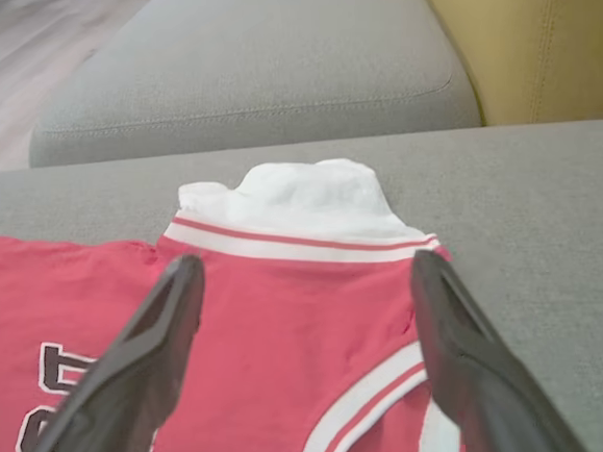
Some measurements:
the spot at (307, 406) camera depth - 21.1 cm
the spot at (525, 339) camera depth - 23.1 cm
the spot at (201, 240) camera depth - 28.6 cm
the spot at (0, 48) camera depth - 228.5 cm
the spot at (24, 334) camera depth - 26.0 cm
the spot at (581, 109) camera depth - 50.6 cm
